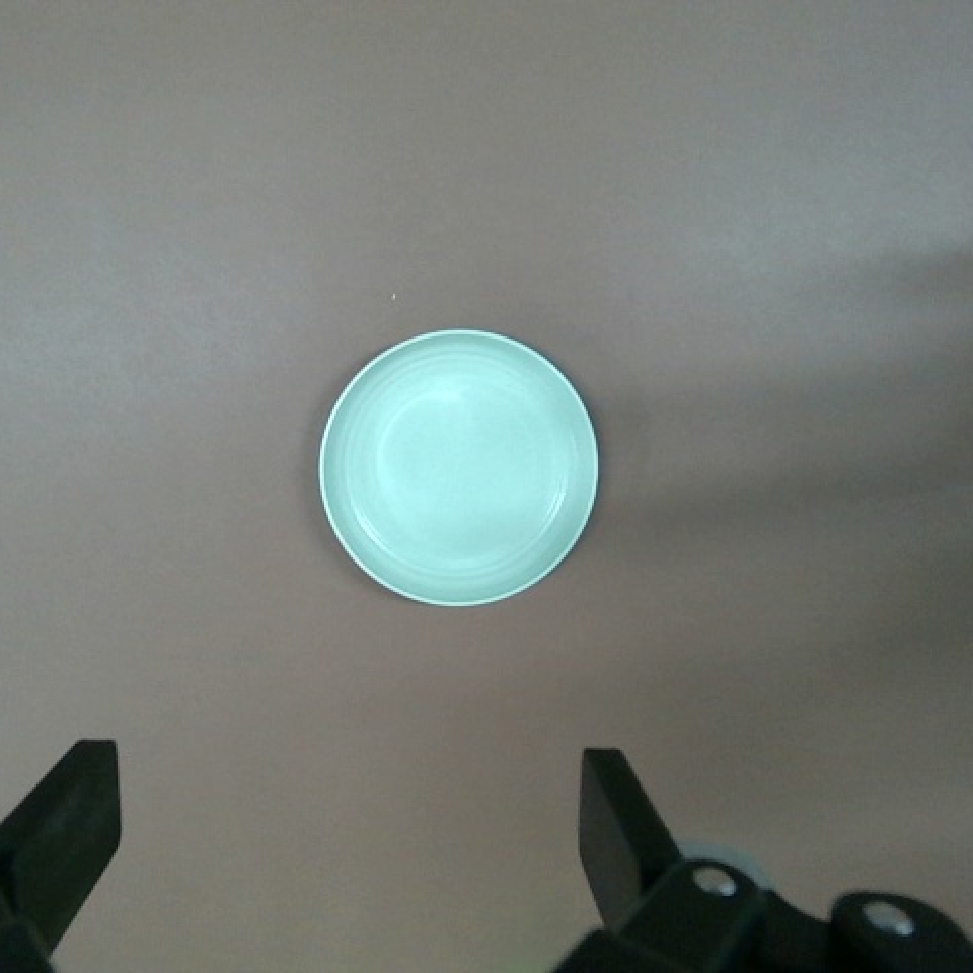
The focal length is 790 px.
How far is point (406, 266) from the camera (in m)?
0.522
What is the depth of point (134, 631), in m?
0.563
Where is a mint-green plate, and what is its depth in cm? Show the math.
Position in the image: (459, 444)
Edge pixels: (321, 468), (596, 468)
Size in the image = 596 - 321 = 275 px
Real size ≈ 18.5 cm
Depth = focal length × real size / size in the image = 790 × 18.5 / 275 = 53.1 cm
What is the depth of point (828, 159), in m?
0.503
